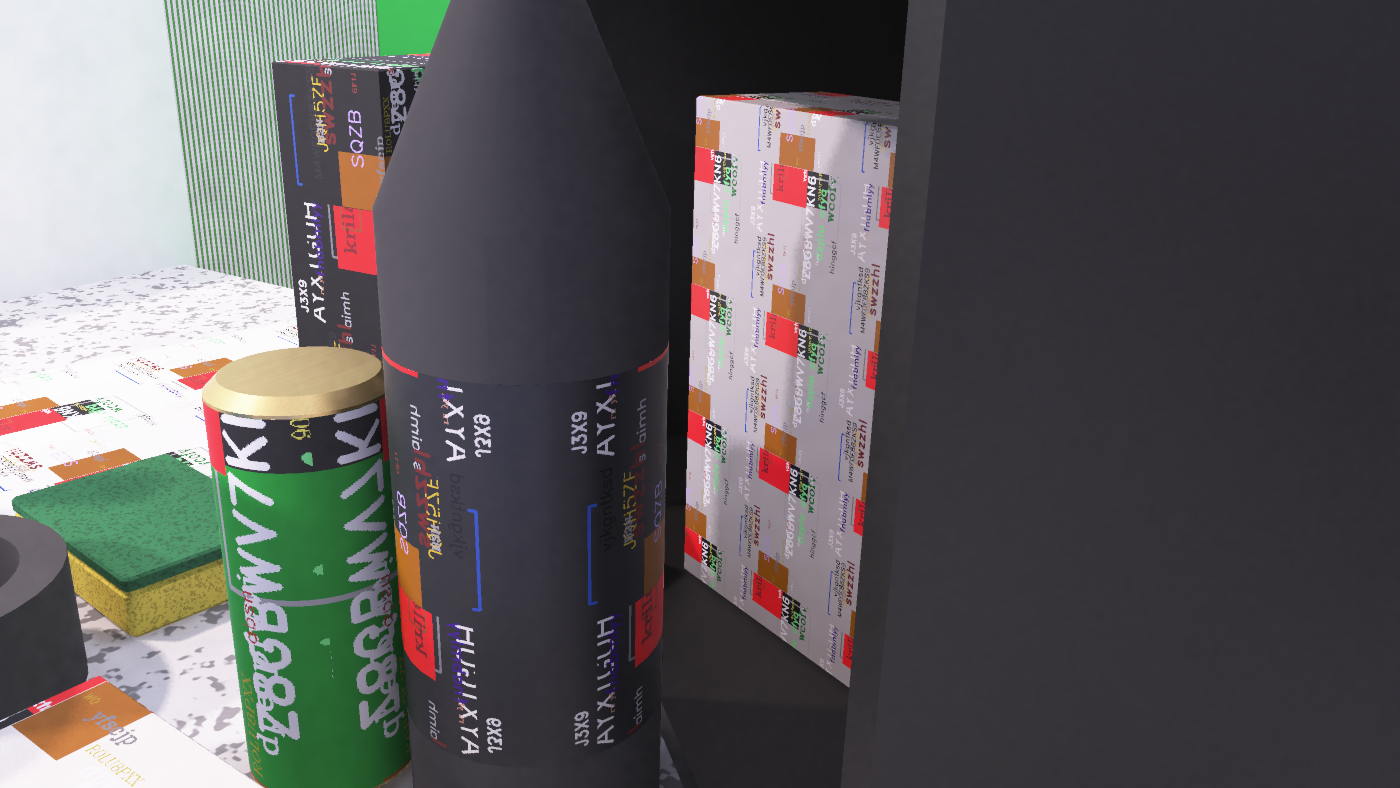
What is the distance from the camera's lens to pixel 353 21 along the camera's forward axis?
3.483 metres

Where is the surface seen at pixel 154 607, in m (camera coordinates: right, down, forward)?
(-0.209, 0.082, 0.431)

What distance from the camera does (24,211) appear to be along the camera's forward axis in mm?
860

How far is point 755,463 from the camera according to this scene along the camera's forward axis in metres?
0.413

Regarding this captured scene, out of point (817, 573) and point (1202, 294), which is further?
point (817, 573)

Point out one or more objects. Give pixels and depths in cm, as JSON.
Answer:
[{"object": "sponge", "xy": [138, 540], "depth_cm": 45.0}]

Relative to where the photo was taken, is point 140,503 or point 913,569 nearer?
point 913,569

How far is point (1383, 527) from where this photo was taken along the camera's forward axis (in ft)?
0.757

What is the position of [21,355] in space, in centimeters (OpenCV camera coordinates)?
(-44.7, -2.5, 74.1)

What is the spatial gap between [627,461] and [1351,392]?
0.162 m

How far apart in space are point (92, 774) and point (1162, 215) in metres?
0.253

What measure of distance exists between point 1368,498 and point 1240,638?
3.8 cm

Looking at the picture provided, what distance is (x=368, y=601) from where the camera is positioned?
0.328 m

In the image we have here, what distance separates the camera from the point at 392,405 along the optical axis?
11.34 inches

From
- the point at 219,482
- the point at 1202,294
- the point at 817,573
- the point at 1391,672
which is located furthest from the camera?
the point at 817,573

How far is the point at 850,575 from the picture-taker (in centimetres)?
37.9

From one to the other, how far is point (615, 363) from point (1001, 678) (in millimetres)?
117

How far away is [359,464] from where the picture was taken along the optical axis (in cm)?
31.4
